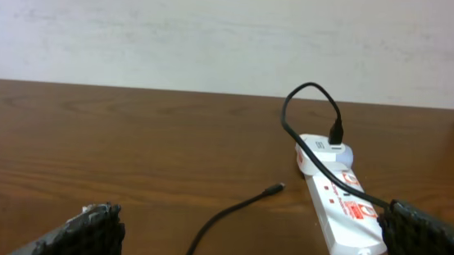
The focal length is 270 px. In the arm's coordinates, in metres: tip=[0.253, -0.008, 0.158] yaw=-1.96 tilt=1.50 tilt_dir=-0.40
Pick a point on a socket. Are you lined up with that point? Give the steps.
Socket: pixel (339, 210)
Spot straight below the gripper: below the image
Gap right in the image ≈ 0.112 m
Gap up in the image ≈ 0.151 m
Image right, in the arm's axes = (cos(yaw), sin(yaw)) = (cos(-1.96), sin(-1.96)) = (-0.379, -0.925)
Image up, in the arm's axes = (-sin(yaw), cos(yaw)) = (0.925, -0.379)
Move = gap right × image right + gap up × image up = 0.112 × (-0.379, -0.925) + 0.151 × (0.925, -0.379) = (0.097, -0.161) m
Target = tip + move = (0.253, -0.008) + (0.097, -0.161) = (0.350, -0.169) m
Distance to move = √(0.097² + (-0.161)²) = 0.188 m
Lined up (within 0.02 m)? 0.188 ≥ 0.02, so no
